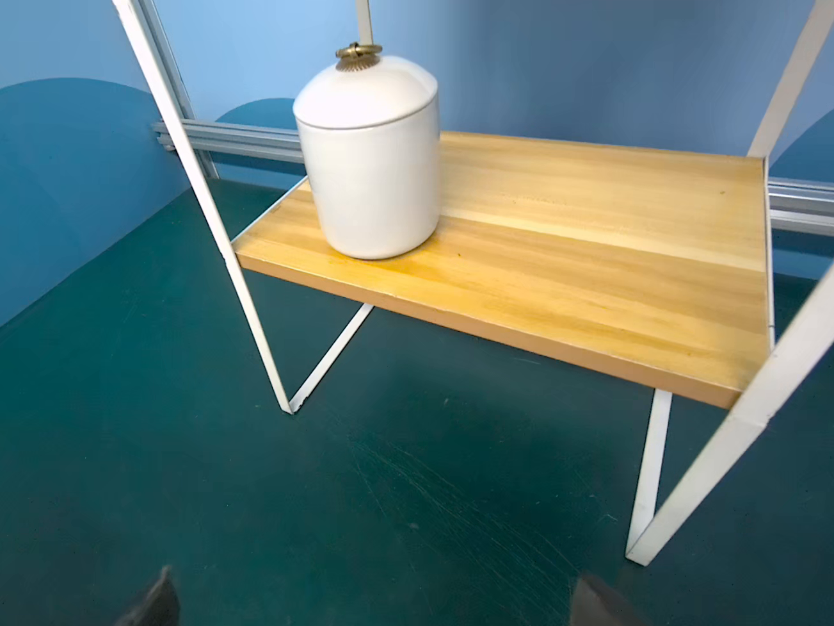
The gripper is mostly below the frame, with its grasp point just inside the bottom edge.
The approach depth from the fingertips to the white canister at pixel 368,105 is about 0.18 m.
